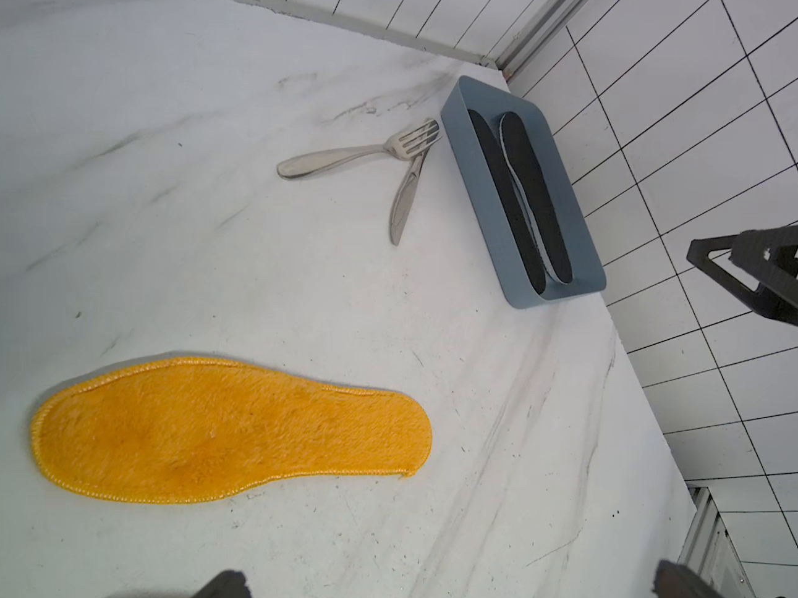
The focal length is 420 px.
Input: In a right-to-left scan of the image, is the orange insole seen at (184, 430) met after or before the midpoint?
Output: After
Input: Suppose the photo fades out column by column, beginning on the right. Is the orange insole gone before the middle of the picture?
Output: No
